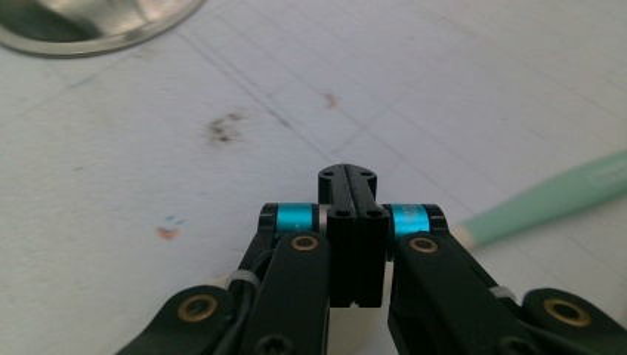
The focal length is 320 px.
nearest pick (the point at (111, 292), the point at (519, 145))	the point at (111, 292)
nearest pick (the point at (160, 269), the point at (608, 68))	the point at (160, 269)
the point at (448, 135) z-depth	15.5 cm
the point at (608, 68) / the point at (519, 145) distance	8.5 cm
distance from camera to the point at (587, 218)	13.5 cm
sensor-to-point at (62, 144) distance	14.8 cm
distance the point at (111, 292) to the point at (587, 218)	19.4 cm
